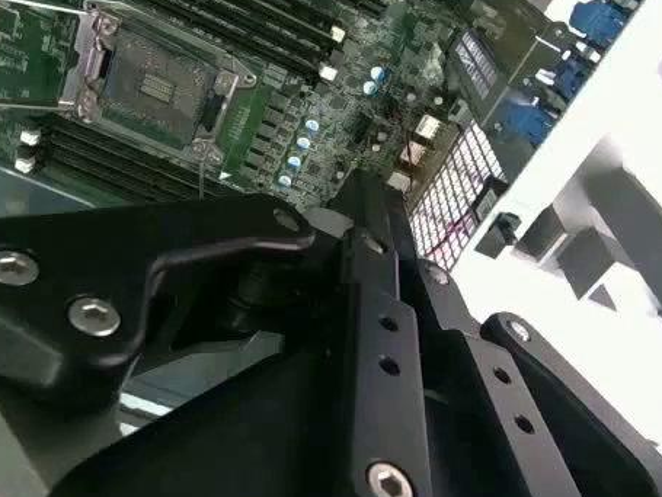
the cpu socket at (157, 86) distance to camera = 33.7 cm.
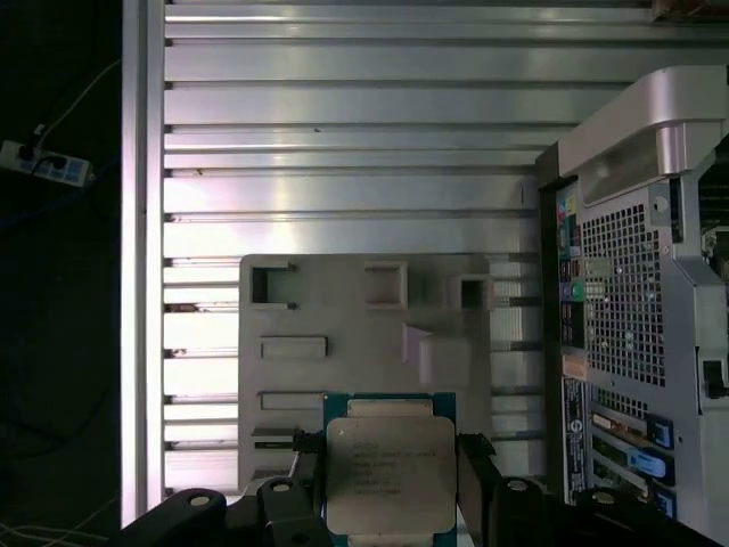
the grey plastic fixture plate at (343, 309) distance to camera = 39.0 cm.
